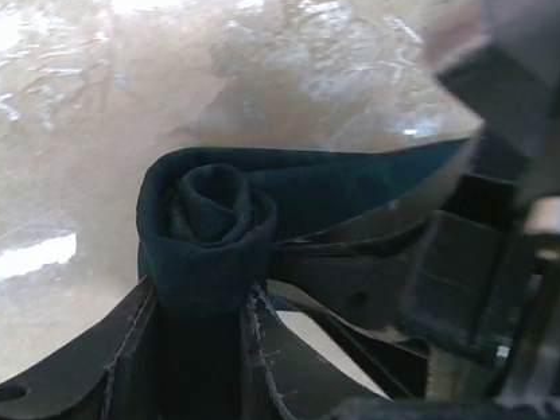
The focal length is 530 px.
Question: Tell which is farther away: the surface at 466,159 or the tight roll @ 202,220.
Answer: the tight roll @ 202,220

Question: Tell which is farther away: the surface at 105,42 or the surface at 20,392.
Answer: the surface at 105,42

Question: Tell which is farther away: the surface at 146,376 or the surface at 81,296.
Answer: the surface at 81,296

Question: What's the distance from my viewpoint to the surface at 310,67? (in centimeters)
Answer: ~20 cm

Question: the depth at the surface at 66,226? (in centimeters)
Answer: ~19 cm

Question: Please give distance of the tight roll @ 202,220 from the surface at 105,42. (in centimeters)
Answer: ~9 cm

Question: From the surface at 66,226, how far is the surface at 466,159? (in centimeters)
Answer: ~15 cm

